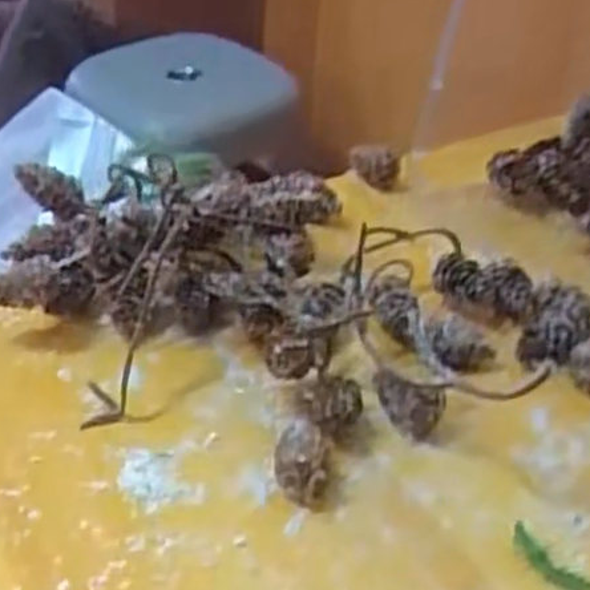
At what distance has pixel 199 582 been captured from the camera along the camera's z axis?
1.140 ft

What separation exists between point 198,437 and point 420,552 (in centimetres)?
10.5

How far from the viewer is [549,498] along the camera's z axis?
1.292 ft

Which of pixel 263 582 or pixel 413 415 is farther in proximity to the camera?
pixel 413 415

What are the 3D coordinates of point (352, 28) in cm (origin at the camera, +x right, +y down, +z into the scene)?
(7.1, -33.3, 117.9)

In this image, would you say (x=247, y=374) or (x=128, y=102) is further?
(x=128, y=102)

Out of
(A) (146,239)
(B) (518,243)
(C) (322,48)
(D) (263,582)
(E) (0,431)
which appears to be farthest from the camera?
(C) (322,48)

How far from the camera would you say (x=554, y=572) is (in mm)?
360

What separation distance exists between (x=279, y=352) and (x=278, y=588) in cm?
9.8

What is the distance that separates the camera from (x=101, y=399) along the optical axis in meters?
0.41

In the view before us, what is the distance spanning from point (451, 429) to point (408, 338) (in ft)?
0.19

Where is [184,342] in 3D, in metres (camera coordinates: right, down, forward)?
(-0.055, 0.023, 0.456)

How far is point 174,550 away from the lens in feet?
1.17

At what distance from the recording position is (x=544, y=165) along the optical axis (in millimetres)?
560

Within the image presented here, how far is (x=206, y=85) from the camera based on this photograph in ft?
4.05

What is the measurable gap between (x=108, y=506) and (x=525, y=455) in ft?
0.59

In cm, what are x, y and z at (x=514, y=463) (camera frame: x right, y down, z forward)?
(9.3, 7.2, 40.8)

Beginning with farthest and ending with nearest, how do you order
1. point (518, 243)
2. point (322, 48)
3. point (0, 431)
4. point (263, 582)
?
point (322, 48) > point (518, 243) > point (0, 431) > point (263, 582)

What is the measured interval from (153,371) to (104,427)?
43mm

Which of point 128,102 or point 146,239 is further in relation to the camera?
point 128,102

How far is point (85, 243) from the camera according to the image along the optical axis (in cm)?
44.4

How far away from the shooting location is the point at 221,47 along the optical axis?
1.22m

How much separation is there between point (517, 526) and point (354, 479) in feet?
0.22
